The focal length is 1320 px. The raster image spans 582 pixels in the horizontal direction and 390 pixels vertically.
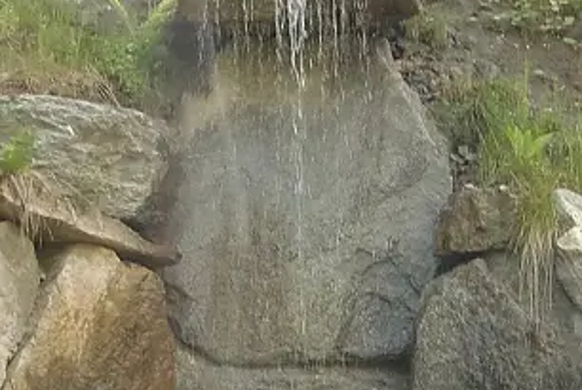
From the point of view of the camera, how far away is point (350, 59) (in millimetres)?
7956

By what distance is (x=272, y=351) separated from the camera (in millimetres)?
7480

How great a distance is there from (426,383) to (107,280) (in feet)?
5.77

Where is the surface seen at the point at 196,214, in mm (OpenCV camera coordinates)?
(-548, 111, 7686)

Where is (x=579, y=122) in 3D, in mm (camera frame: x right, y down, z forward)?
(1722, -430, 7927)

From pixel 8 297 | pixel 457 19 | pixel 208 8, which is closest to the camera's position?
pixel 8 297

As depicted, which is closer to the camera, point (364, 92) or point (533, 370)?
point (533, 370)

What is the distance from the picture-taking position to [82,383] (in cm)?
669

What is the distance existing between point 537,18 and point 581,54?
1.48 ft

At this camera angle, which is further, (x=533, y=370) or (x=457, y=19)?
(x=457, y=19)

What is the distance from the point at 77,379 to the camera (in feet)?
21.8

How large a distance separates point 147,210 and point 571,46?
11.5ft

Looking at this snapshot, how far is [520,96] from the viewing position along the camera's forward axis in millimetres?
8094

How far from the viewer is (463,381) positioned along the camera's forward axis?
6745 millimetres

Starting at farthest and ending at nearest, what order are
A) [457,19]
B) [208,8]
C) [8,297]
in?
1. [457,19]
2. [208,8]
3. [8,297]

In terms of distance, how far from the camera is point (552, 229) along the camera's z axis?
267 inches

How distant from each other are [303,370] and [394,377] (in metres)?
0.52

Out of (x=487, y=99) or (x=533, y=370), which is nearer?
(x=533, y=370)

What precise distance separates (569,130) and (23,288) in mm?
3351

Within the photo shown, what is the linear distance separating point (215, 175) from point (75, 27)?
1266 millimetres

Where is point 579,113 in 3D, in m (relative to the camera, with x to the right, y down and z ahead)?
(1.78, -0.50, 8.22)

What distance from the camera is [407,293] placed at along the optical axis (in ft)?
24.6

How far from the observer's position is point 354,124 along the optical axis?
26.0ft
